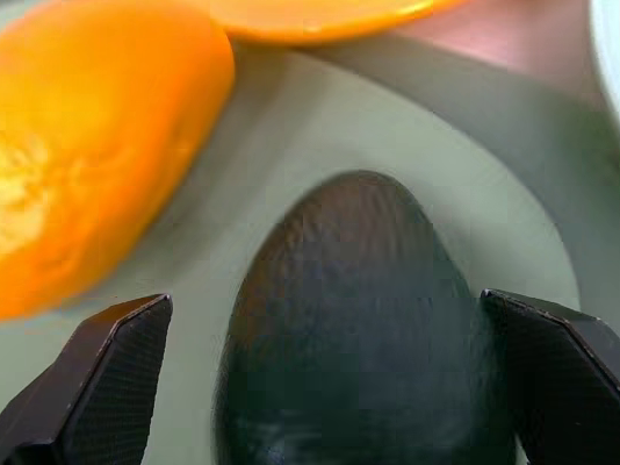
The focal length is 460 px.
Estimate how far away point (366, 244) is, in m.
0.087
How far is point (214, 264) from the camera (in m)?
0.131
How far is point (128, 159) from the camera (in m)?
0.104
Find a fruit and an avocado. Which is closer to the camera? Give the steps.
Fruit: pixel (60, 134), depth ≈ 9.6 cm
Avocado: pixel (362, 433), depth ≈ 6.9 cm
Comparison: 6.9 < 9.6
Answer: avocado
